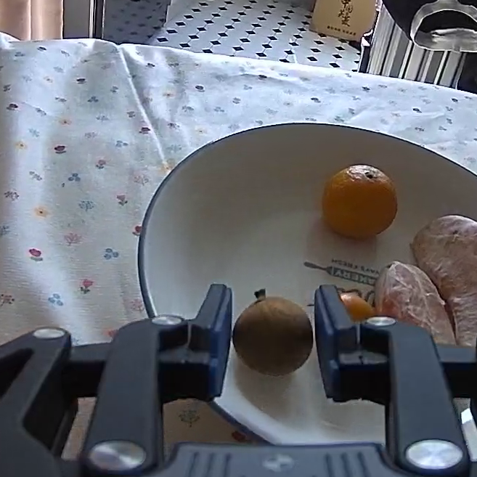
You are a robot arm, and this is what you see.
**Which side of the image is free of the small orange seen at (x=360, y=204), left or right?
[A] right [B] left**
B

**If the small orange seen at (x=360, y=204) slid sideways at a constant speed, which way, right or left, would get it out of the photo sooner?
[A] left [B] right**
B

